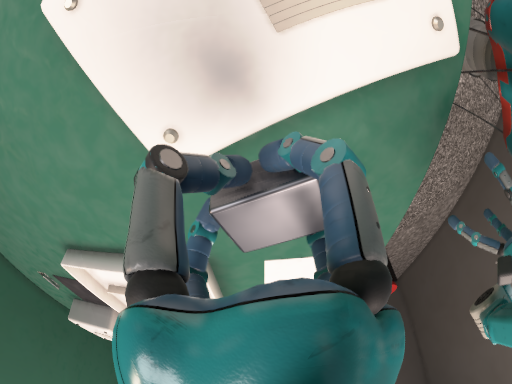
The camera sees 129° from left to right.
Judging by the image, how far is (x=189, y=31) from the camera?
5.83 inches

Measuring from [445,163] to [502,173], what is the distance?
1.519m

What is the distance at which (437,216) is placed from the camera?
1601mm

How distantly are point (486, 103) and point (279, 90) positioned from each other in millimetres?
1737

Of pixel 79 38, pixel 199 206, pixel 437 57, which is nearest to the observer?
pixel 79 38

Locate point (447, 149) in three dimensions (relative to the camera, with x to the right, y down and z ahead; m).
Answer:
(1.288, -0.286, 1.124)

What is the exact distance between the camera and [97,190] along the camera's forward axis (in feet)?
0.986

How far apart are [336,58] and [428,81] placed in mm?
152

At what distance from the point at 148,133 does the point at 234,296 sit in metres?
0.217

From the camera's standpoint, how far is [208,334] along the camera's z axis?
0.031m

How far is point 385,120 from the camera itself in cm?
24.4

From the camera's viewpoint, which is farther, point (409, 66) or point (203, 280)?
point (409, 66)

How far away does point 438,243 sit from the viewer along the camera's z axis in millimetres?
1733

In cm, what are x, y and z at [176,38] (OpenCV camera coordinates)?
(-6.6, -12.8, 15.1)

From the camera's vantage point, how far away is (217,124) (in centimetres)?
20.9

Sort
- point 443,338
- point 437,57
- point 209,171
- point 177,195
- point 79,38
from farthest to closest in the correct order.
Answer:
1. point 443,338
2. point 437,57
3. point 79,38
4. point 209,171
5. point 177,195

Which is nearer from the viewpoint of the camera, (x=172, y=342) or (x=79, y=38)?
(x=172, y=342)

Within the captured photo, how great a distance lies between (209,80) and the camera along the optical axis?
0.588ft

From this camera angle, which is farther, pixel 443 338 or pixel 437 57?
pixel 443 338

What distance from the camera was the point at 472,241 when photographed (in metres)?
0.189

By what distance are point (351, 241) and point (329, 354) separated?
0.096ft

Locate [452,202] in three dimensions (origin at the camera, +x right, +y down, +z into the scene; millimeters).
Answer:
(1756, 94, 1490)

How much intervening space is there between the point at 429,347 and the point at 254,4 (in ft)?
9.895
